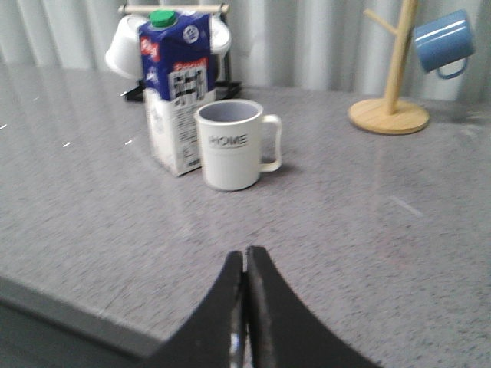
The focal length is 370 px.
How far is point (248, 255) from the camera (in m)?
0.11
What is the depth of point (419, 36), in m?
0.48
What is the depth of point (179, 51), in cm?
43.7
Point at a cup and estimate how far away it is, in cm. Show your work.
Pixel: (242, 166)
Opposite edges: (234, 99), (248, 186)
Span in pixels = sqrt((248 - 234)**2 + (186 - 99)**2) = 88 px
Actual span ~ 11.1 cm
Depth = focal length * actual span / span in pixels = 370 * 11.1 / 88 = 46.7 cm
